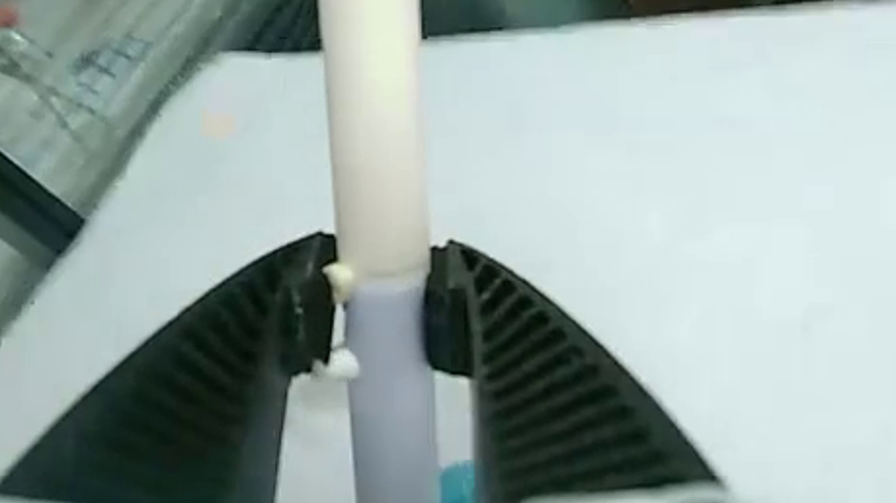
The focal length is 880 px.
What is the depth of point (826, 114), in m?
0.40
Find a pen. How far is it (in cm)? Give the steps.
Location: (364, 18)
Edges: (331, 168), (423, 163)
Size in pixels = sqrt((423 - 331)**2 + (168 - 163)**2) = 92 px
True size ~ 1.3 cm
Distance = focal length * true size / size in pixels = 880 * 1.3 / 92 = 12.4 cm
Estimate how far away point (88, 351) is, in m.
0.56
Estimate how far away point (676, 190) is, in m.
0.41
